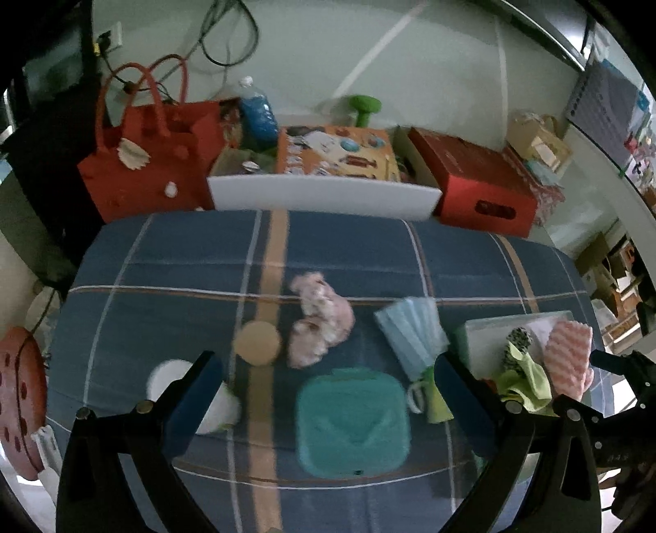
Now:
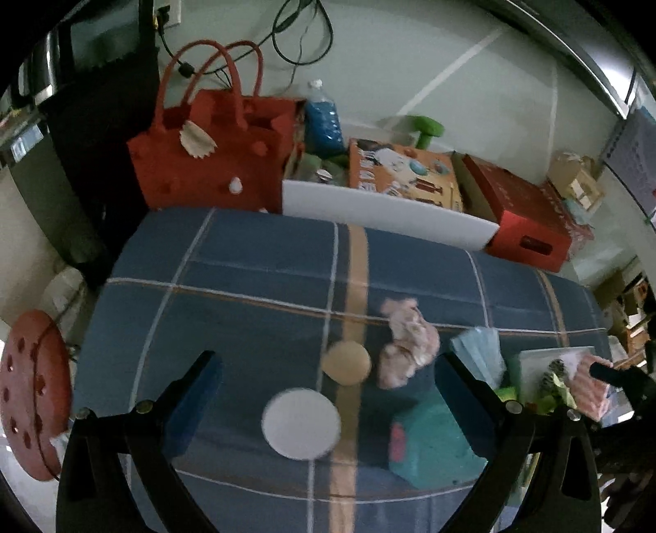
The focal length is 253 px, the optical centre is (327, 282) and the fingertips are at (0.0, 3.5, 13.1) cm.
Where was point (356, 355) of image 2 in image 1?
[265, 335]
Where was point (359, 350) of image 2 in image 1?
[269, 330]
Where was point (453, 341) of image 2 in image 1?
[378, 315]
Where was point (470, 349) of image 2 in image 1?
[398, 323]
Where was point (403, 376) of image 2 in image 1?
[311, 353]
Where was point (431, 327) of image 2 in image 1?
[341, 300]
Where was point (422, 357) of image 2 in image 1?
[331, 332]
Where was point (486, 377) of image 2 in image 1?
[420, 353]
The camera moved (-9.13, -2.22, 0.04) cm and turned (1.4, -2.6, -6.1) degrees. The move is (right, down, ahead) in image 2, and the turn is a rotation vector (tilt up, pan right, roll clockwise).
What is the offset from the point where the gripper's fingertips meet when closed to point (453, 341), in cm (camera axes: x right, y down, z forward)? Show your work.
Same point in image 1: (378, 315)
Lens distortion: too large to triangulate
Depth ≈ 28.2 cm
Right of the camera ≈ 15.8 cm
Down from the camera ≈ 7.5 cm
From the fingertips = (right, down, depth) − fingertips = (15.8, 7.5, 28.2) − (0.0, 3.5, 13.1) = (15.8, 4.0, 15.1) cm
Between the fingers? no
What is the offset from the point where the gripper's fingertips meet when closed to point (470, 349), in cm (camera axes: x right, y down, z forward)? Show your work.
Same point in image 1: (398, 323)
Lens distortion: too large to triangulate
Depth ≈ 27.1 cm
Right of the camera ≈ 17.9 cm
Down from the camera ≈ 8.5 cm
From the fingertips = (right, down, depth) − fingertips = (17.9, 8.5, 27.1) − (0.0, 3.5, 13.1) = (17.9, 5.0, 14.0) cm
Between the fingers? no
